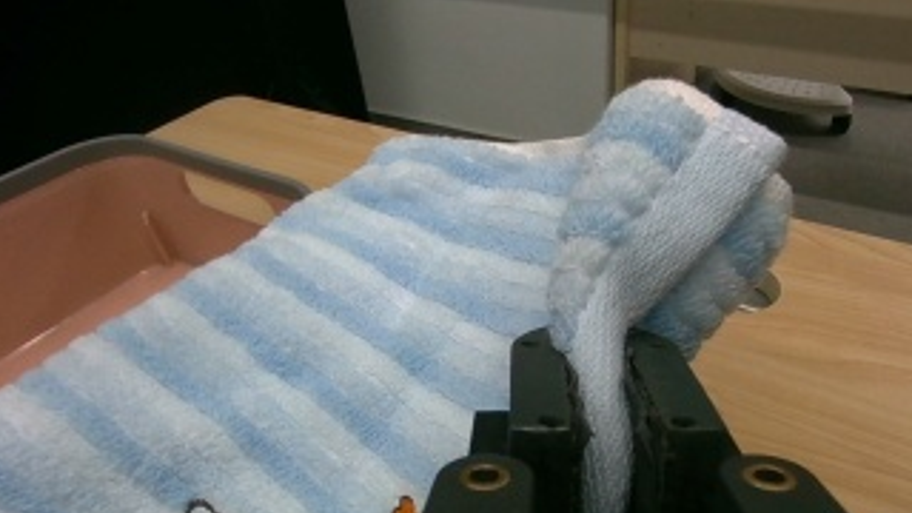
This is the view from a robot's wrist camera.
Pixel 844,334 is 0.0 cm above the work surface.
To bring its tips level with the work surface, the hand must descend 15.5 cm.
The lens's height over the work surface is 23.7 cm.
